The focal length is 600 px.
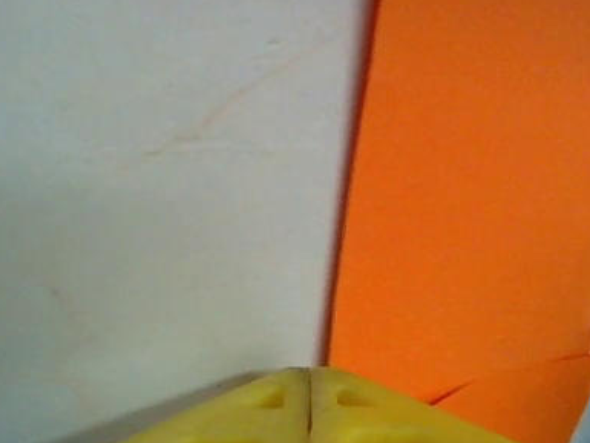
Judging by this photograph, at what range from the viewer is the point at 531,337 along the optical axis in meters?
0.15

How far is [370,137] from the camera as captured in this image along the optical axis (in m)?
0.10

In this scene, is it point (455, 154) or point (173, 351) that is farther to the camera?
point (455, 154)

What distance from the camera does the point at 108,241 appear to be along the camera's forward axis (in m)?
0.07

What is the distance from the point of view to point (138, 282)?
80 millimetres

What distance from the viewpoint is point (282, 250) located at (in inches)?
3.66

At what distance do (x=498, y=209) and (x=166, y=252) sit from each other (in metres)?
0.07

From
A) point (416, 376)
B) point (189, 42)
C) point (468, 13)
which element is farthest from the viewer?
point (416, 376)

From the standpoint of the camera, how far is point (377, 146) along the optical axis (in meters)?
0.10

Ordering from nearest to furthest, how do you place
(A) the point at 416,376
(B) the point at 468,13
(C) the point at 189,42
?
(C) the point at 189,42 → (B) the point at 468,13 → (A) the point at 416,376

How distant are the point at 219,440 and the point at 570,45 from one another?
0.10 metres

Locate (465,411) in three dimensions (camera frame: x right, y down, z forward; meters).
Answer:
(0.038, 0.042, 0.138)

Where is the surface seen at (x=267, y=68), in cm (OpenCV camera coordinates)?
(-0.4, -2.1, 8.1)

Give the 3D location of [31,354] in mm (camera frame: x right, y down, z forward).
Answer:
(-32, 16, 74)

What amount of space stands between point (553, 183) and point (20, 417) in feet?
0.37

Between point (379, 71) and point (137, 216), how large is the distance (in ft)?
0.14

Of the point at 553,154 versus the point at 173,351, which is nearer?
the point at 173,351

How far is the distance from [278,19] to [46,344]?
0.167 ft

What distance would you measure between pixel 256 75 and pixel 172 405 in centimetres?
4.9

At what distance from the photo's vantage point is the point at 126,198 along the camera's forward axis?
0.247 feet

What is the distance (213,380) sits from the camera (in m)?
0.09

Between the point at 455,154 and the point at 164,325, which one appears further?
the point at 455,154

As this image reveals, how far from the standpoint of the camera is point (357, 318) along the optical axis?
10.7 centimetres
